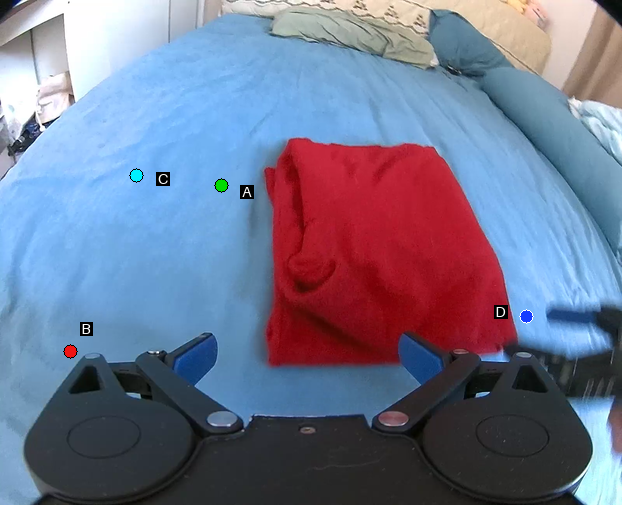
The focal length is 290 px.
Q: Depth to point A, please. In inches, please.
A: 10.3
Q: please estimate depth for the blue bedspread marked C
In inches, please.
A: 9.9
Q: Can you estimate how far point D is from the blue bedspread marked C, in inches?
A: 17.4
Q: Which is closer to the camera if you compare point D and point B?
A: point B
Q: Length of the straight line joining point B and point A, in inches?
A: 7.9
